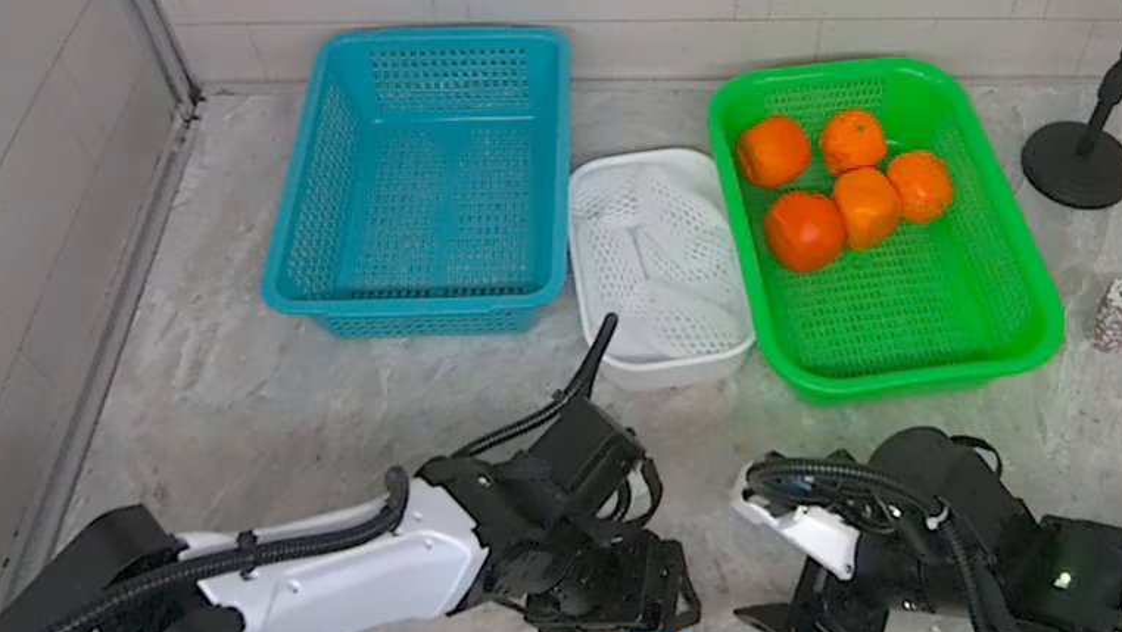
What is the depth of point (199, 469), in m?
0.931
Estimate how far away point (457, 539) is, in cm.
59.1
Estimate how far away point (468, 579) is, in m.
0.597
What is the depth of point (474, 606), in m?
0.635
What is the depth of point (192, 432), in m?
0.949
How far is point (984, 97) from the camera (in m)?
1.216
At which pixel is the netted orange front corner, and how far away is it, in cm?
(922, 186), 105.7 cm
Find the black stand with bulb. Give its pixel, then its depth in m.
(1082, 167), 1.140 m
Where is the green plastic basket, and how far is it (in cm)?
(887, 248), 107.6 cm
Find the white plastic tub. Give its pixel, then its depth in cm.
(654, 230), 100.4 cm
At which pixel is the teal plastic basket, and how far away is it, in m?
(426, 190), 1.125 m
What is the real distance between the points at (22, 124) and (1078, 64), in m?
1.090
